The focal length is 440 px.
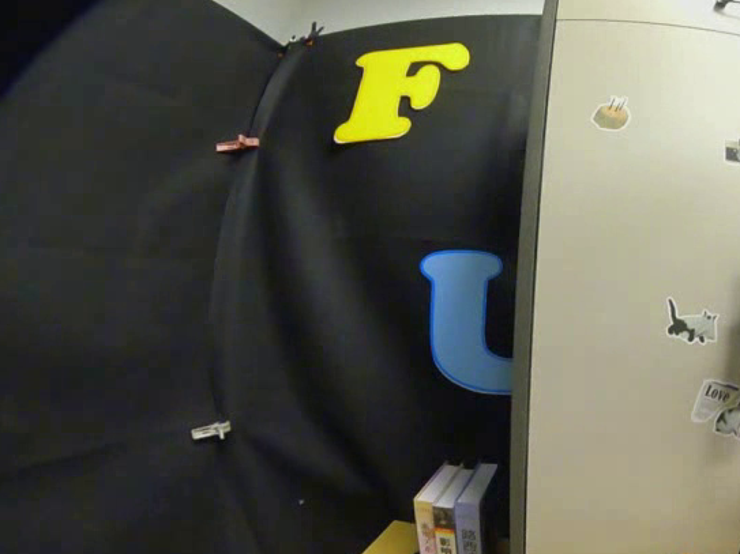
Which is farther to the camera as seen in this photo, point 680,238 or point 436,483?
point 436,483

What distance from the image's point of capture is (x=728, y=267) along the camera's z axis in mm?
311

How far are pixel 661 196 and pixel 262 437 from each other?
0.98m

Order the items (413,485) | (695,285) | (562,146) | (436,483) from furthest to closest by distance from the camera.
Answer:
(413,485), (436,483), (562,146), (695,285)

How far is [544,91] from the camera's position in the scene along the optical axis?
1.400ft

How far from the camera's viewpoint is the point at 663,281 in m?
0.34

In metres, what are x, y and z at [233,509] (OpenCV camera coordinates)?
(-0.390, 0.573, 0.892)

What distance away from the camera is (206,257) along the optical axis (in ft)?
3.14

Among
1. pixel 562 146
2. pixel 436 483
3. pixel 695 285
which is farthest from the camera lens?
pixel 436 483

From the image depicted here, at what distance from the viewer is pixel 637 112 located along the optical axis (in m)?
0.38

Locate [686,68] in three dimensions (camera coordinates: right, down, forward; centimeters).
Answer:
(30.6, -29.9, 35.4)

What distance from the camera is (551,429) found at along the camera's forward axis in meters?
0.39

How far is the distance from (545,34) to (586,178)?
24.4 cm

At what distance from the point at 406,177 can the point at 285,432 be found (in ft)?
2.31

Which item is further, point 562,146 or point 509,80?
point 509,80

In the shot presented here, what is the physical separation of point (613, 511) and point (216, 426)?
84.4 cm

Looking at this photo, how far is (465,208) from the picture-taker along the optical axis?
0.89m

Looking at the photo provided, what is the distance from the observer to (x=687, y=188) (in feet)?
1.12

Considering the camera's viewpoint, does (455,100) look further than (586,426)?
Yes

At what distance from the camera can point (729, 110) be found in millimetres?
325

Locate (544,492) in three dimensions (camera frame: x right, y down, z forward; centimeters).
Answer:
(17.6, 26.7, 39.2)

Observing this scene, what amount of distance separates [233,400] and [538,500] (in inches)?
29.97

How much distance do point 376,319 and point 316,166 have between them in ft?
1.43
